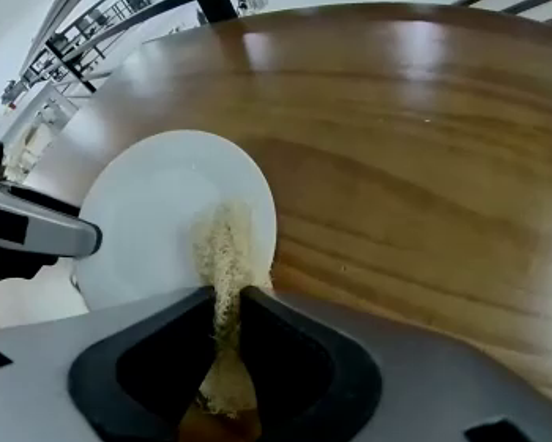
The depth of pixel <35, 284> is 0.185 m.
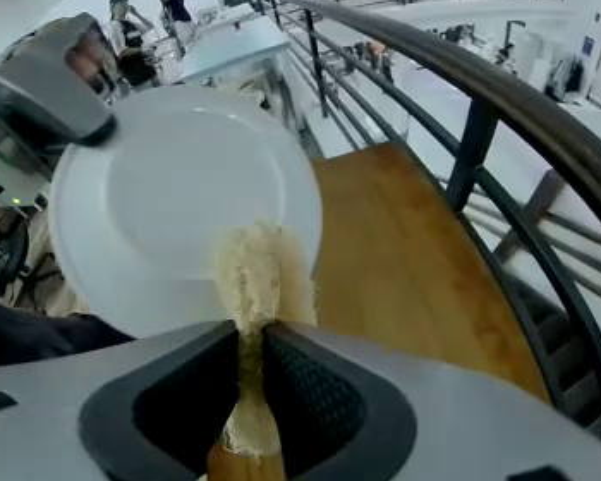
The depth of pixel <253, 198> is 0.120 m.
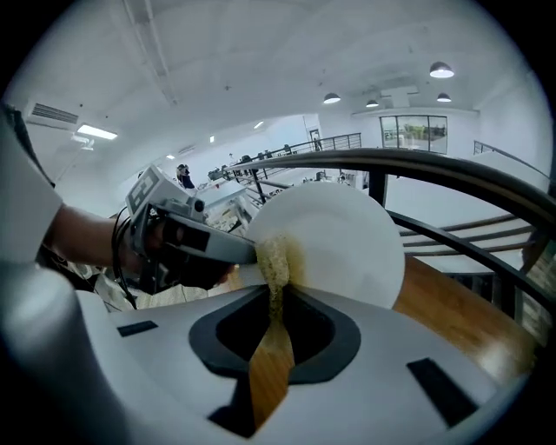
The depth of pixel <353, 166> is 0.432 m.
